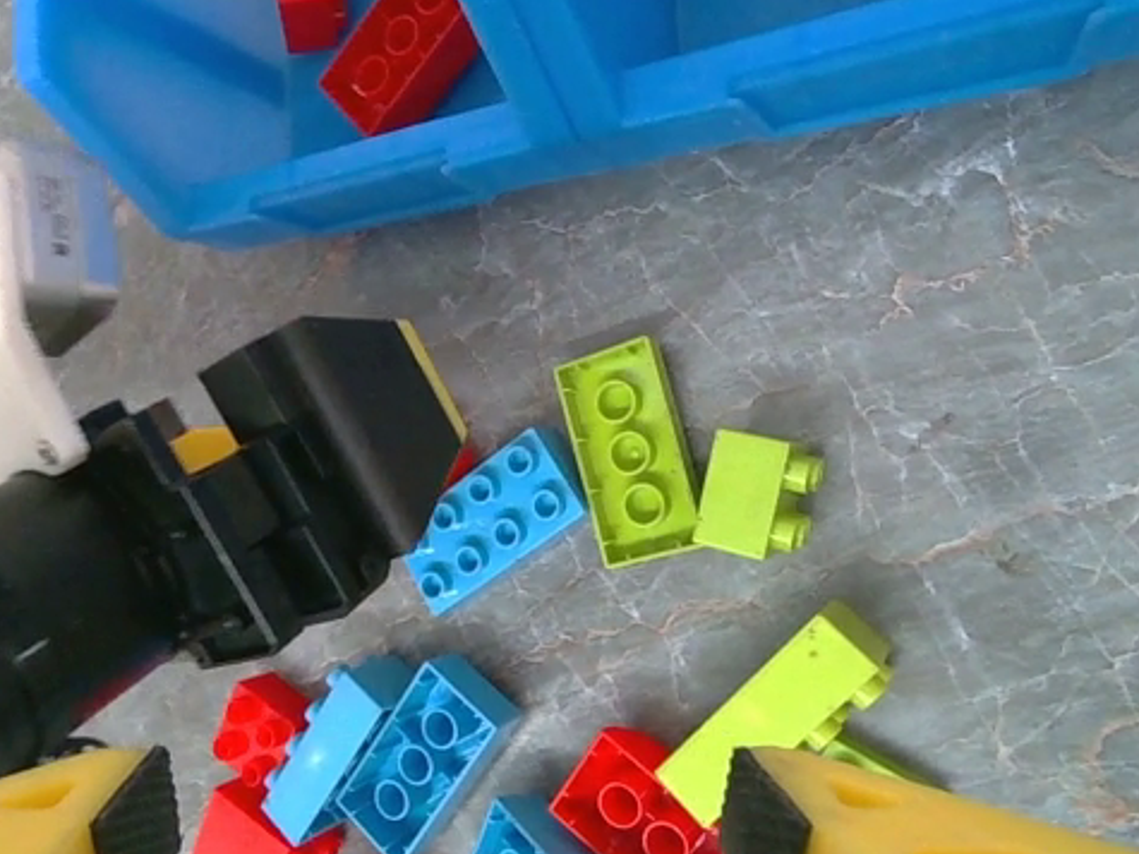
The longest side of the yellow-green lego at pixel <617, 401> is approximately 6 centimeters.
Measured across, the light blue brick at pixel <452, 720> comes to 4 centimeters.
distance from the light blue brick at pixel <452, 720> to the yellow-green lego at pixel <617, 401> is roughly 11 centimeters
